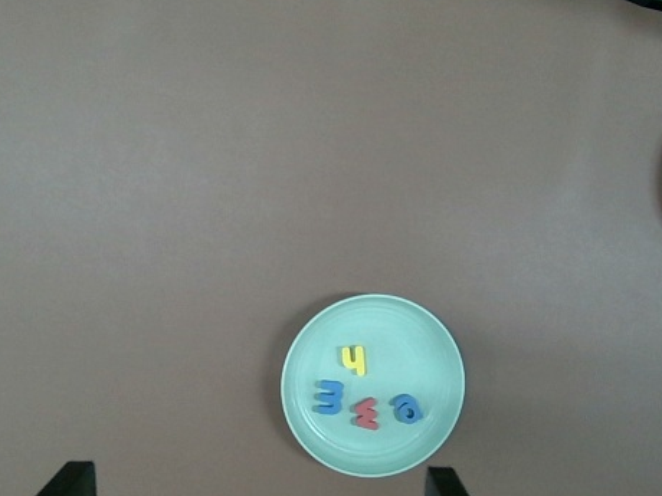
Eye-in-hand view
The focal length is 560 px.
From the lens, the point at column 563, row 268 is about 25.6 in away.
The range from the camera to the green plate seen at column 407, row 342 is 24.4 in.
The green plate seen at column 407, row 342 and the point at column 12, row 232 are 17.5 in apart.
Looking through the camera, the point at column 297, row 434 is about 22.9 in away.
